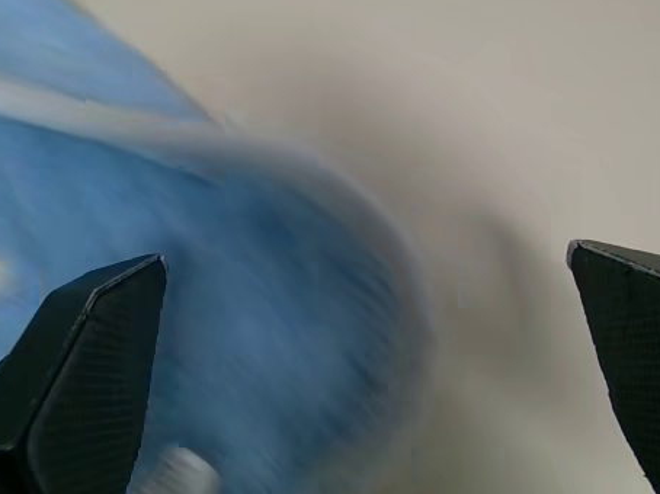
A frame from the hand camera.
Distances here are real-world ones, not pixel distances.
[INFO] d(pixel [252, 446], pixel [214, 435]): 0.7cm.
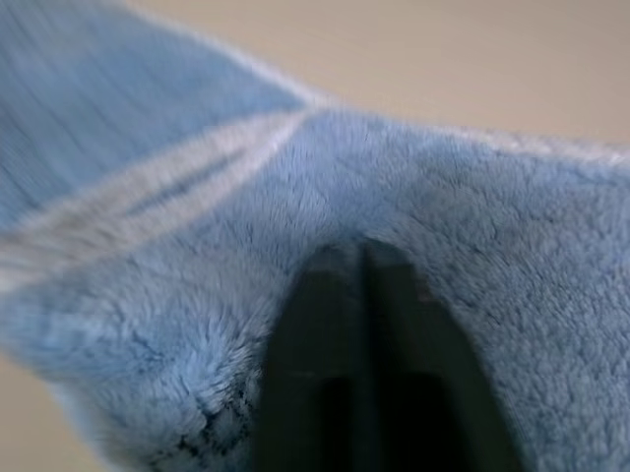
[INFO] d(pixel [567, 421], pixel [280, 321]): 5.6cm.
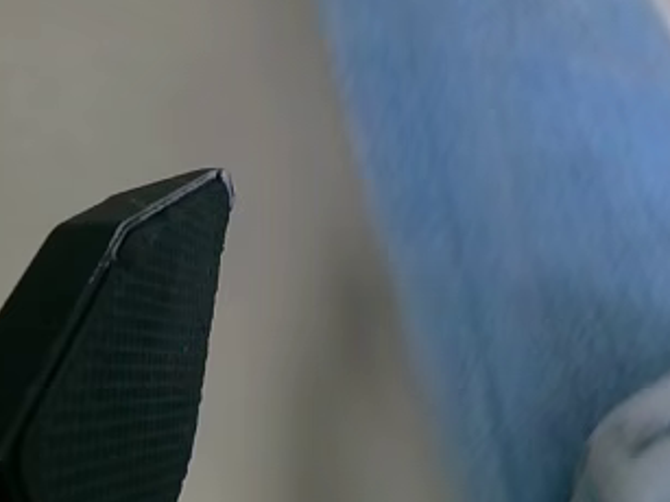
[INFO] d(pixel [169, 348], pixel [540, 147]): 13.7cm.
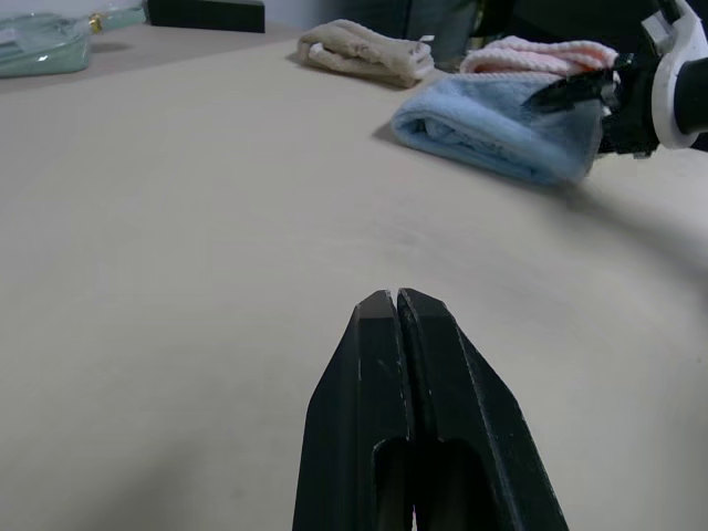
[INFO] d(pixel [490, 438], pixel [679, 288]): 28.5cm.
